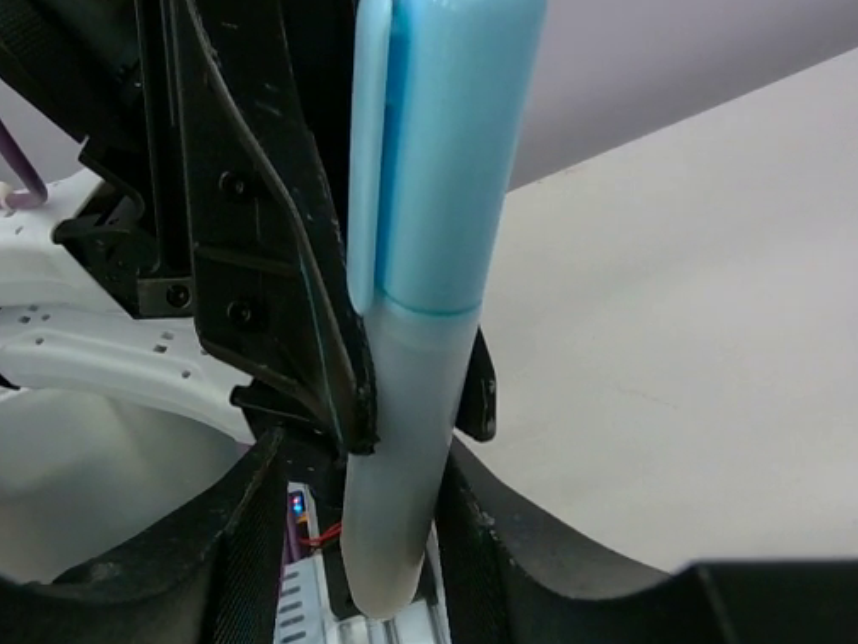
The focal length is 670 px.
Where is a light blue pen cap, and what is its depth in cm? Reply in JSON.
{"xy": [469, 4], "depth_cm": 7.2}
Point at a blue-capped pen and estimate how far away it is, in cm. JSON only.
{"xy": [444, 43], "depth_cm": 7.4}
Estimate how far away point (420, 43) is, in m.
0.076
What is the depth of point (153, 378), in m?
0.403
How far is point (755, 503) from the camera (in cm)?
39.3
